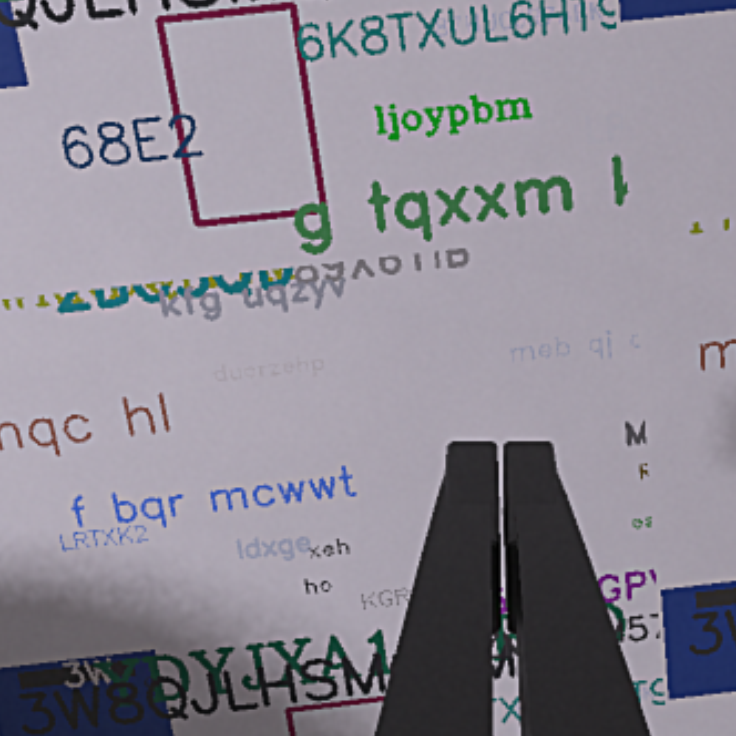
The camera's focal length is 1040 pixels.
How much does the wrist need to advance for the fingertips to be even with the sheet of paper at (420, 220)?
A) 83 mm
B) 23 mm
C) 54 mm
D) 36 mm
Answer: B)
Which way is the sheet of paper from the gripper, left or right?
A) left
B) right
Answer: A)
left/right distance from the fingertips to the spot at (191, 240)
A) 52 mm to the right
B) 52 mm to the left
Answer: B)
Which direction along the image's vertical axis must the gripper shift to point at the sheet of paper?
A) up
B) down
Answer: A)
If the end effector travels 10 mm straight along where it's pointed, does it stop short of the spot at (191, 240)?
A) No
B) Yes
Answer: B)
